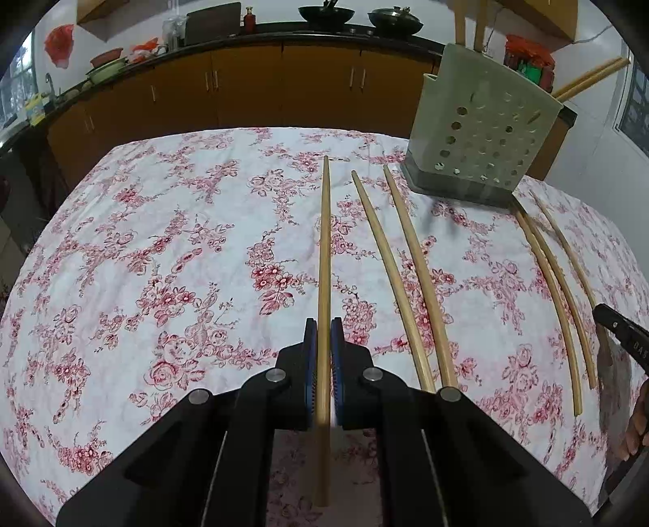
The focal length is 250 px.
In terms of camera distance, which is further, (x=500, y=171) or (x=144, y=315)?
(x=500, y=171)

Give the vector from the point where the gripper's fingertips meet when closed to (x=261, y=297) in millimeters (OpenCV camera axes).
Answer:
(-36, -15, 12)

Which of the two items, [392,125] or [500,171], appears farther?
[392,125]

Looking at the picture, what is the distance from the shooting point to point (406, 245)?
0.577ft

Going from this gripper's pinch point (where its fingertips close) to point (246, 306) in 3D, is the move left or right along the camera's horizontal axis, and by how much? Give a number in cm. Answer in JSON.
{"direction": "left", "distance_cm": 4.4}

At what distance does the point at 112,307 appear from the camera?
12.4 cm

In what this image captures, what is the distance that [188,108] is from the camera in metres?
1.09

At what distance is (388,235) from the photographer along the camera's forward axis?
0.18 m

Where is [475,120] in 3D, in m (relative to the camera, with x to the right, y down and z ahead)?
(0.125, -0.118, 0.154)

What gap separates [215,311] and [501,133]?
0.865ft

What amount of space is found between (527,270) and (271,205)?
233 millimetres

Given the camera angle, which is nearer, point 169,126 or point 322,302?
point 322,302

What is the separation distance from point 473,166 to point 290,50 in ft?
3.97

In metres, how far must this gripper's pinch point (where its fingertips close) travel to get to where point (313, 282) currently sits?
0.03

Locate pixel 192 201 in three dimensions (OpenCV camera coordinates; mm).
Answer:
(-114, -54, 191)

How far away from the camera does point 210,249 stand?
0.529 feet

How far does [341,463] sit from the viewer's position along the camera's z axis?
0.09 metres

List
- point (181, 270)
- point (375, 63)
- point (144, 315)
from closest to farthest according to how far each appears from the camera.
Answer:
1. point (144, 315)
2. point (181, 270)
3. point (375, 63)

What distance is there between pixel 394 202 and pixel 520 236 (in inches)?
5.74

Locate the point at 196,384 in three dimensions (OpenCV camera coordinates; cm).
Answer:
(-6.6, 6.3, 10.7)

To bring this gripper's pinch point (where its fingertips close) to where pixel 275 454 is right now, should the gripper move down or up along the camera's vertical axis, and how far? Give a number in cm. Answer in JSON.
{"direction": "down", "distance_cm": 5.5}

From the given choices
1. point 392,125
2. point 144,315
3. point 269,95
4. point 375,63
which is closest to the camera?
point 144,315

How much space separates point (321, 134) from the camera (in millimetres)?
282

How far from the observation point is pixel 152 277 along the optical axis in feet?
0.47

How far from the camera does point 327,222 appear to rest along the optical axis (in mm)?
182

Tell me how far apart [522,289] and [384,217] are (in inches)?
5.30

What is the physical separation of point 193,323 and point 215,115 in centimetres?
145.6
